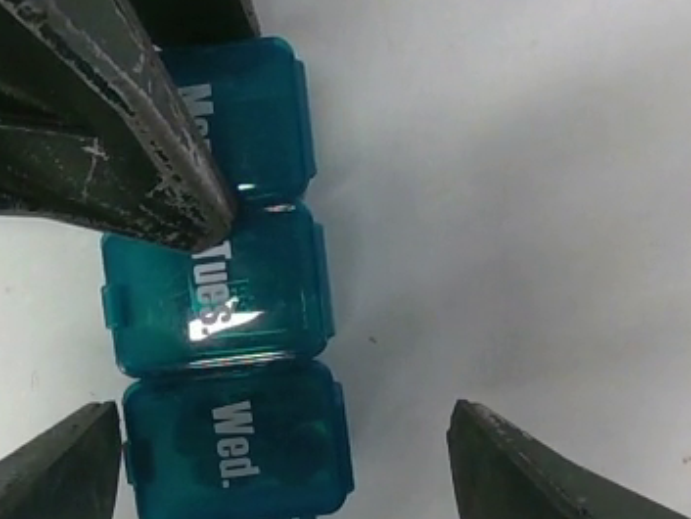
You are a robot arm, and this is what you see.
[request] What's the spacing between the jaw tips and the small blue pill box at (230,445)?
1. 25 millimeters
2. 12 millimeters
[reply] 2
